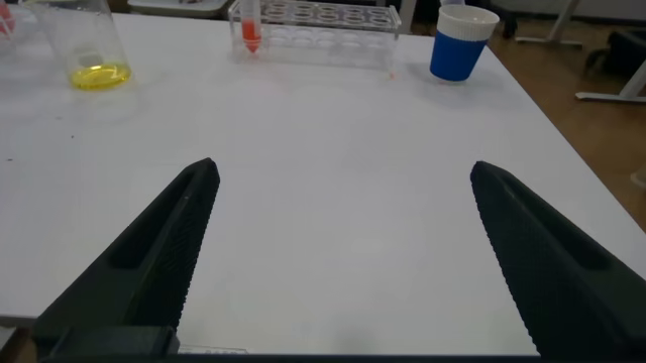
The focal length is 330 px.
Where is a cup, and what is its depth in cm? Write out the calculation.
Location: (467, 21)
Edges: (435, 39), (483, 47)
Size in the image = sqrt((483 - 435)**2 + (47 - 39)**2) = 49 px
Physical size ~ 6.4 cm
Depth = focal length * physical size / size in the image = 330 * 6.4 / 49 = 43.1 cm
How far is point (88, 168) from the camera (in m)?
0.317
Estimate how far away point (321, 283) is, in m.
0.246
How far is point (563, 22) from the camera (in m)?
2.578
